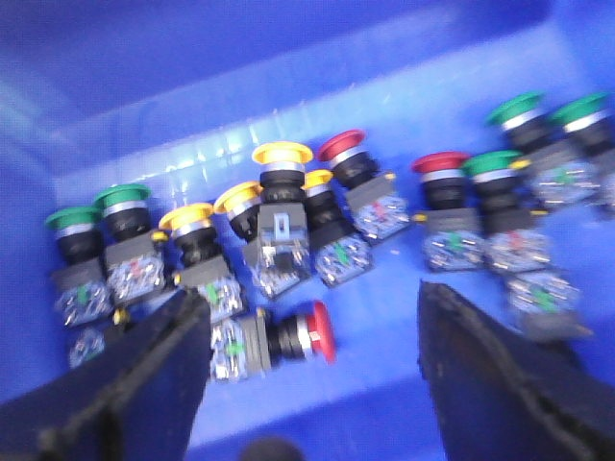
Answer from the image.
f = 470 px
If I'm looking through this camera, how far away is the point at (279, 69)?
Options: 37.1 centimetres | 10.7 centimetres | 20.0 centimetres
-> 37.1 centimetres
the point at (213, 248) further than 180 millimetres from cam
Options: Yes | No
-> Yes
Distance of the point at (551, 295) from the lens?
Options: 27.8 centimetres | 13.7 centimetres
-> 27.8 centimetres
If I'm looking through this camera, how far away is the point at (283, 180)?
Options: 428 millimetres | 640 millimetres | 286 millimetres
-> 286 millimetres
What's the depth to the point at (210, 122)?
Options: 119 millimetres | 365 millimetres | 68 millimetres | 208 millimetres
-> 365 millimetres
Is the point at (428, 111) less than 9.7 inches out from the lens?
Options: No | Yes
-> No
